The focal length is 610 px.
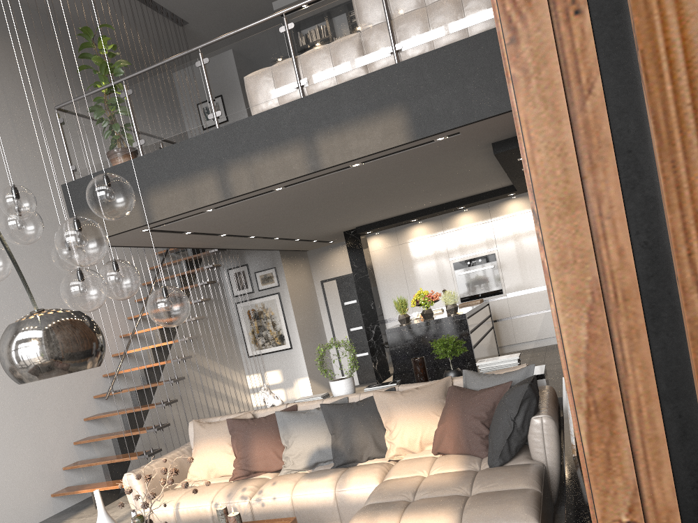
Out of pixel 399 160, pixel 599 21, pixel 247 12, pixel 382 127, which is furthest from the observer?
pixel 247 12

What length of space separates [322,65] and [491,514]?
3.87m

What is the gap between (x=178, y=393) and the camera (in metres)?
8.77

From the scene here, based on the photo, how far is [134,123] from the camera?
5.91 m

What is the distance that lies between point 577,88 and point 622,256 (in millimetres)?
160

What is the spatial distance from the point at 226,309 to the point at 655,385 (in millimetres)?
10392

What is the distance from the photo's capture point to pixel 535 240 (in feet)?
30.3

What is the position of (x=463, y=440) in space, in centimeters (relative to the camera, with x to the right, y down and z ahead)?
(74, 115, 382)

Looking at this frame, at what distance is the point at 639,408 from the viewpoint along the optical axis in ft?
1.88

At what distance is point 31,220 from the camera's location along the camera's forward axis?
134 inches

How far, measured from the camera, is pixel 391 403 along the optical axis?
4.32m

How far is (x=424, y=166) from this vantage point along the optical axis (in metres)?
6.11

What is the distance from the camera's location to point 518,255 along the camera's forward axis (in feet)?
30.5

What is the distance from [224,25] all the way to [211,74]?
457 centimetres

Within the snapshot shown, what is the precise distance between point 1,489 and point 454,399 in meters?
4.69

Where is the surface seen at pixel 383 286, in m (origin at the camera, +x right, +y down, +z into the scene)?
(0.56, 0.42, 9.98)

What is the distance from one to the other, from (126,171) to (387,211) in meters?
3.84

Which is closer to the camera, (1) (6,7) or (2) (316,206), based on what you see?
(2) (316,206)

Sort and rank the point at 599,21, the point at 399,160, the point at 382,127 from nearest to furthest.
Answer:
the point at 599,21, the point at 382,127, the point at 399,160

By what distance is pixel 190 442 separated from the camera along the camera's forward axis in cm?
514

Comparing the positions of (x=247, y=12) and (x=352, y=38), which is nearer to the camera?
(x=352, y=38)

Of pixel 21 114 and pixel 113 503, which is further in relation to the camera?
pixel 21 114

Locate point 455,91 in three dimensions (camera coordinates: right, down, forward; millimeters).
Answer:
(805, -1264, 4884)
